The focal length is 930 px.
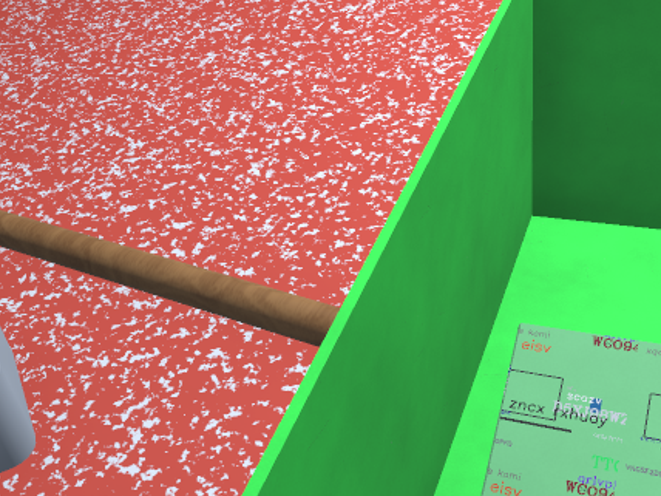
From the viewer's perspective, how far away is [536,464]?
314 millimetres

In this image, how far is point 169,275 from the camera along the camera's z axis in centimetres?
56.1

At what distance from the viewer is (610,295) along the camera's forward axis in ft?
1.73

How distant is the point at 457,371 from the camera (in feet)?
1.48

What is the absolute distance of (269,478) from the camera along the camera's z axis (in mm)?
248

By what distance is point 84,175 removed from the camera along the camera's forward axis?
71.4cm

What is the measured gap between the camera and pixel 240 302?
21.10 inches

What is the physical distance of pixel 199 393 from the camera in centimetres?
51.3

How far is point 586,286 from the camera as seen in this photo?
0.54 metres

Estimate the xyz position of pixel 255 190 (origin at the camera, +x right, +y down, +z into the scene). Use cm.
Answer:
(-5.4, -4.1, 66.5)

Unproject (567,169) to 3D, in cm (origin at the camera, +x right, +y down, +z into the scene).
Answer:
(14.2, -4.7, 56.5)
